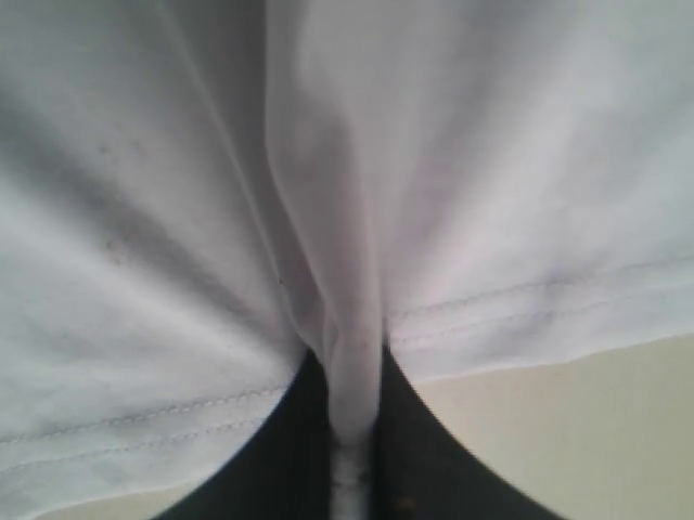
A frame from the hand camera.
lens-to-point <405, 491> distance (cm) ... 7
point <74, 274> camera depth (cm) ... 11
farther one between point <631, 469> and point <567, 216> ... point <631, 469>
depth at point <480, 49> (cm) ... 10
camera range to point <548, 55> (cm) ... 10
